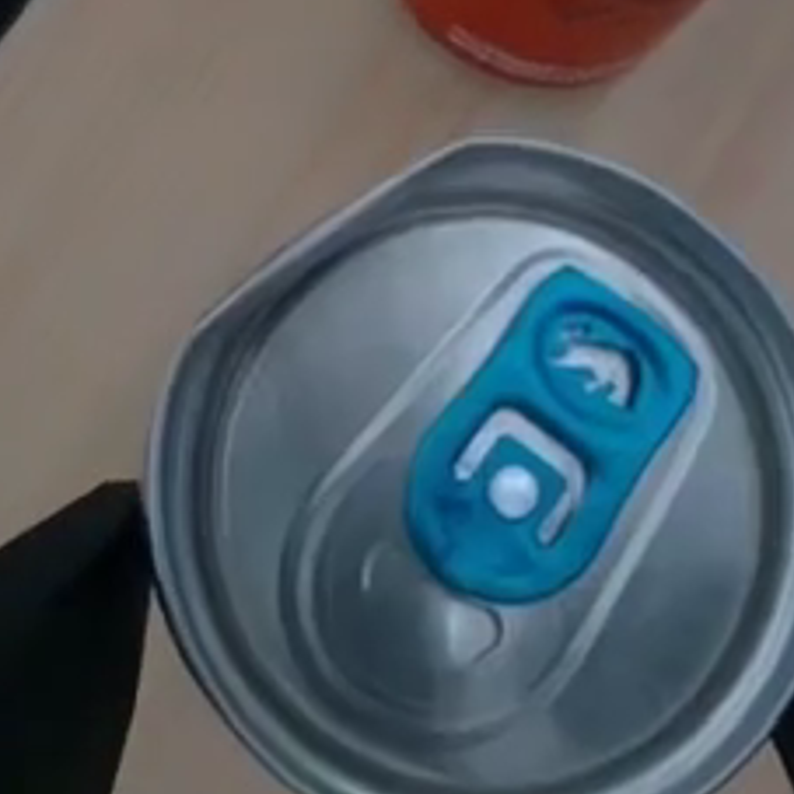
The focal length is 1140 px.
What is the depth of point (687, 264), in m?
0.086
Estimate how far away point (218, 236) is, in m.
0.214
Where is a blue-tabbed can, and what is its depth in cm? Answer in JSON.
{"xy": [491, 543], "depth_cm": 8.1}
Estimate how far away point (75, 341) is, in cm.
20.7
